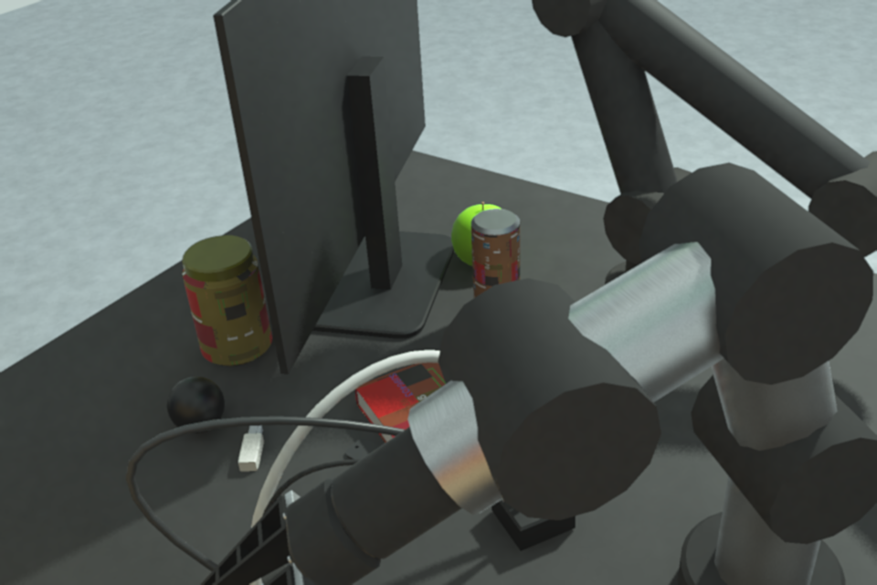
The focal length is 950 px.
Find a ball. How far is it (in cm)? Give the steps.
Location: (195, 401)
Endpoints: (167, 405), (222, 394)
Span in the image = √((222 - 167)² + (405 - 394)²) = 56 px
True span ≈ 5.3 cm
Distance = focal length × true span / span in the image = 950 × 5.3 / 56 = 89.9 cm
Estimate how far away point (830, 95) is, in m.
3.798
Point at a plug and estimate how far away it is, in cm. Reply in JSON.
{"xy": [251, 449], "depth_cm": 92.5}
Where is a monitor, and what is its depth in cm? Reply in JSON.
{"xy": [331, 163], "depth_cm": 97.8}
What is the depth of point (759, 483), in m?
0.636
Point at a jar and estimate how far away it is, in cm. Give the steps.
Location: (227, 300)
Endpoints: (212, 236), (243, 363)
Span in the image = √((243 - 212)² + (363 - 236)²) = 131 px
True span ≈ 14.3 cm
Distance = focal length × true span / span in the image = 950 × 14.3 / 131 = 103.7 cm
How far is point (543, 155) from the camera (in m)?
3.495
